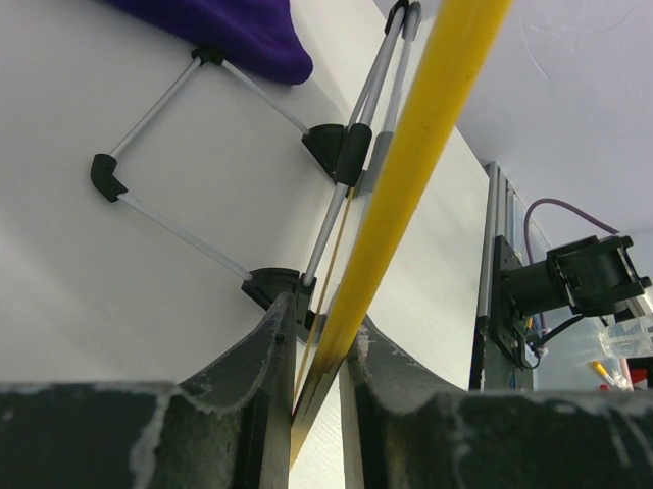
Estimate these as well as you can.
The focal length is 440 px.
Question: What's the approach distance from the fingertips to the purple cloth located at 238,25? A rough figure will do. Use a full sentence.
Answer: Along the tool axis, the purple cloth sits beyond the tool tip by 0.25 m.

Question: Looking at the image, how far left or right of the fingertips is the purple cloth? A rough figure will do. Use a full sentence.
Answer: Laterally, the purple cloth lies away from the gripper tips by 0.06 m left.

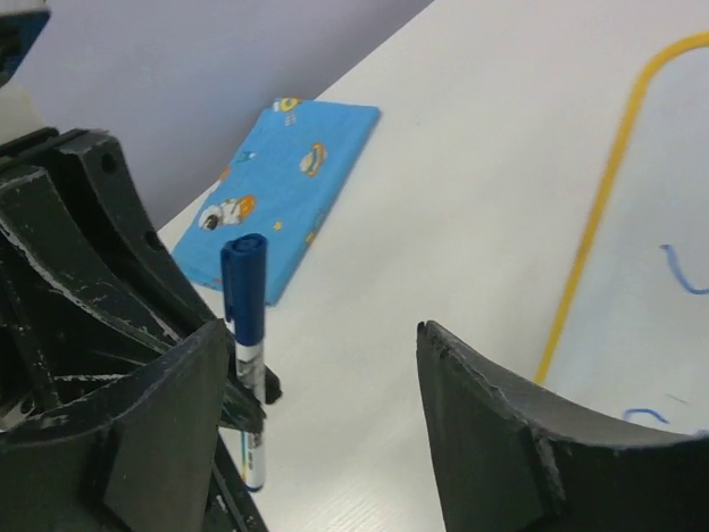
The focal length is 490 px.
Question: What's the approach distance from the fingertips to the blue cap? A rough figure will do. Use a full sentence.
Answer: Along the tool axis, the blue cap sits beyond the tool tip by 0.02 m.

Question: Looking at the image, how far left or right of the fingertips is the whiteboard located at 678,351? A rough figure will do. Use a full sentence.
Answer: Laterally, the whiteboard lies away from the gripper tips by 0.18 m right.

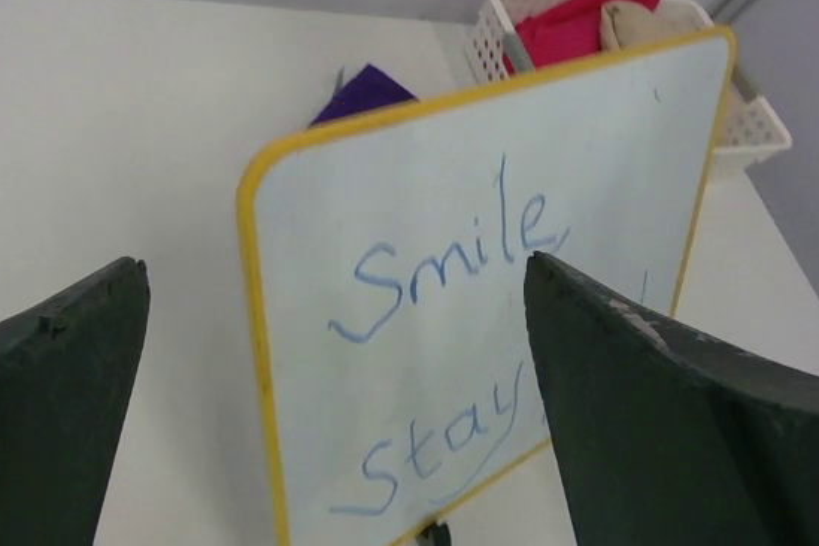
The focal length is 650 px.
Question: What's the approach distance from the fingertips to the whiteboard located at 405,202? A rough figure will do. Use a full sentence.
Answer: Along the tool axis, the whiteboard located at 405,202 sits beyond the tool tip by 0.10 m.

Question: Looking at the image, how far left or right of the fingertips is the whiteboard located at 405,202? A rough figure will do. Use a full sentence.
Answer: Laterally, the whiteboard located at 405,202 lies away from the gripper tips by 0.03 m right.

